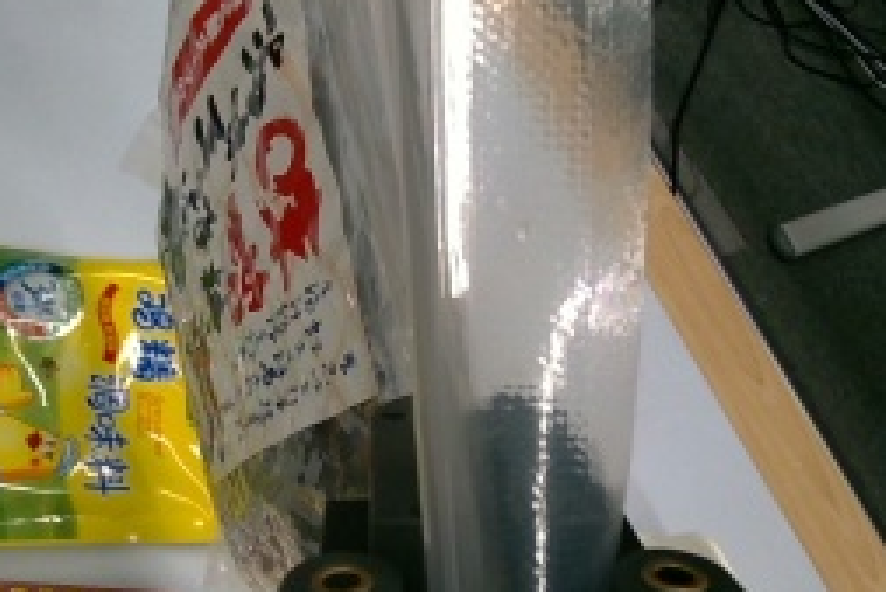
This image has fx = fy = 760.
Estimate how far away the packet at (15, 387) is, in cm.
35.8
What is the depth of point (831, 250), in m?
1.487
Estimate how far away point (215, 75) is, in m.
0.157
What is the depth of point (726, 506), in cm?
44.9
